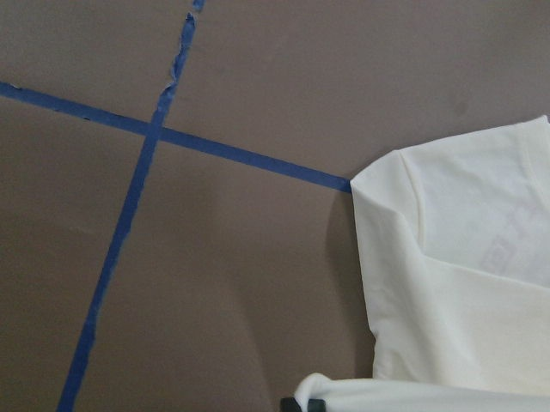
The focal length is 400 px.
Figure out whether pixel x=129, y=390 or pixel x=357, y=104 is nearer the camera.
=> Pixel x=129, y=390.
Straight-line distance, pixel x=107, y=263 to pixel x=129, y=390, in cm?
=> Approx. 8.3 centimeters.
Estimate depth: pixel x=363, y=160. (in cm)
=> Approx. 30.3 centimeters.
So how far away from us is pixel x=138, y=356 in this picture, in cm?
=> Approx. 26.3 centimeters.
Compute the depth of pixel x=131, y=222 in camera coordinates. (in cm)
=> Approx. 27.7 centimeters.
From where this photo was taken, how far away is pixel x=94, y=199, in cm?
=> Approx. 27.7 centimeters.
